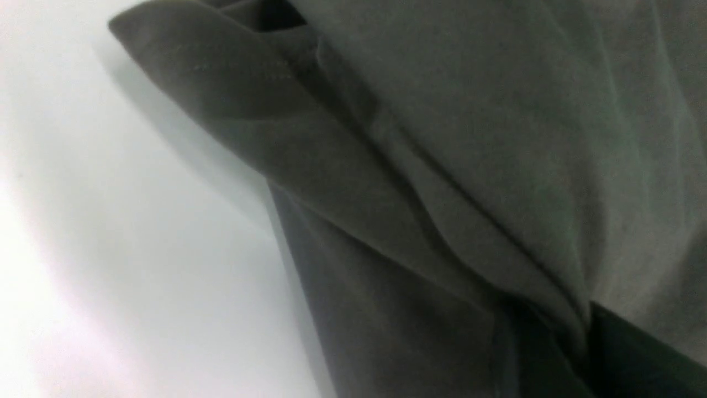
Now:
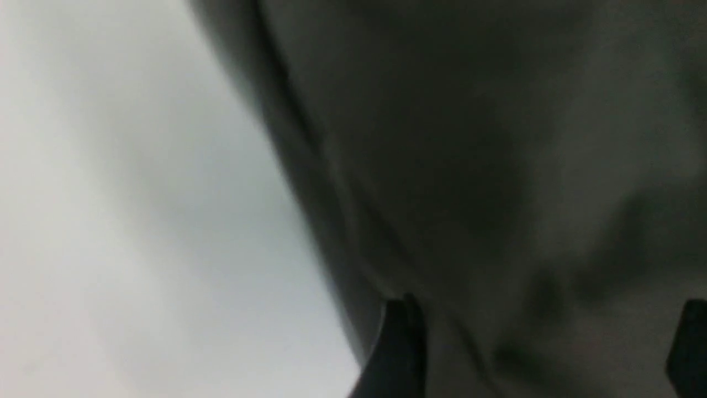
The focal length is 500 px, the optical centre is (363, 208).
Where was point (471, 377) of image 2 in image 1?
out of view
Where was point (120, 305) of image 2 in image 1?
out of view
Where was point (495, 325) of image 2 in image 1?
out of view
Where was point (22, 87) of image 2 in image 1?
out of view
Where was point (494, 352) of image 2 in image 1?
out of view
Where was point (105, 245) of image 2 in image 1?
out of view
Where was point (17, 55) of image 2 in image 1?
out of view
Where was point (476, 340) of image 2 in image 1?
out of view
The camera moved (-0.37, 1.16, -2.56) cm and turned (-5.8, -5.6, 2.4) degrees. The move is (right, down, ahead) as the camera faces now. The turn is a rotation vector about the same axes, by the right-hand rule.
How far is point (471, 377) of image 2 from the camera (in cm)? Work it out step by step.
Match in image 1: out of view, so can't triangulate
Estimated depth: about 21.7 cm
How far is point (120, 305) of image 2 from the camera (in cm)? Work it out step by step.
Match in image 1: out of view, so can't triangulate
Estimated depth: about 20.7 cm
